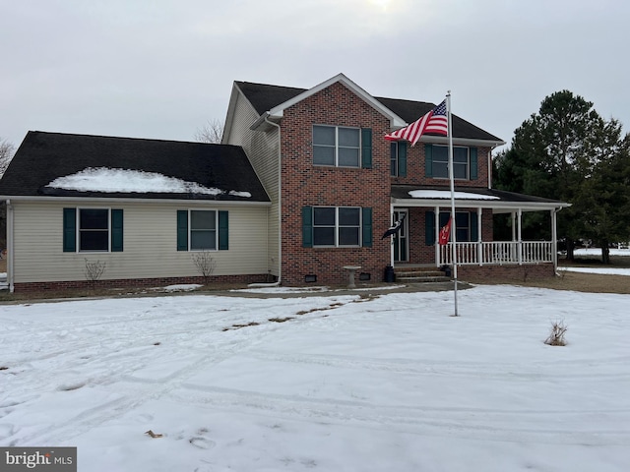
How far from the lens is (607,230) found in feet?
82.5

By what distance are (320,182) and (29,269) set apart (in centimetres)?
916

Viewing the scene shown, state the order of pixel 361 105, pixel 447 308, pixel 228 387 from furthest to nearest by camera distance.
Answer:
1. pixel 361 105
2. pixel 447 308
3. pixel 228 387

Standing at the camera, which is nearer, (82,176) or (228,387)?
(228,387)

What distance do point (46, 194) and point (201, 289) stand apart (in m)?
5.22

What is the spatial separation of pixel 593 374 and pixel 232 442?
4344 millimetres

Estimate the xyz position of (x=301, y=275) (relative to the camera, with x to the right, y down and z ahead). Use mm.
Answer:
(-435, 1304, 14586)

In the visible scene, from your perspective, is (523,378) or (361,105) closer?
(523,378)

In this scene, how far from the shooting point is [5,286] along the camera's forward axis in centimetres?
1395

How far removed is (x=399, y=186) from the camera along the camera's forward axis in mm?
17750

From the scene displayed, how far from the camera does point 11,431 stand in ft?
12.1

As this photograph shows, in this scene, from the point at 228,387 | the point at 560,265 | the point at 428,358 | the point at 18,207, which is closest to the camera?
the point at 228,387

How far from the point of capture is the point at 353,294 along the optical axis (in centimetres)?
1230

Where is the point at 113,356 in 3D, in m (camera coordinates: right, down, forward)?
(-2.70, 1.62, 5.99)

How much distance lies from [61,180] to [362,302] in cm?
991

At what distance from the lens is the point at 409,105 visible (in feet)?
68.6

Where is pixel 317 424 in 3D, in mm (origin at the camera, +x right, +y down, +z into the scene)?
(21, 1635, 3869)

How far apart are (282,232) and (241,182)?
9.35 ft

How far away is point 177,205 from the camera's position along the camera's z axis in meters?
14.4

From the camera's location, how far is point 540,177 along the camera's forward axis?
28.0 m

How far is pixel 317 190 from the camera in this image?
581 inches

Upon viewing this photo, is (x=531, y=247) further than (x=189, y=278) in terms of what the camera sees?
Yes

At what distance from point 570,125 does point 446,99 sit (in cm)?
2308
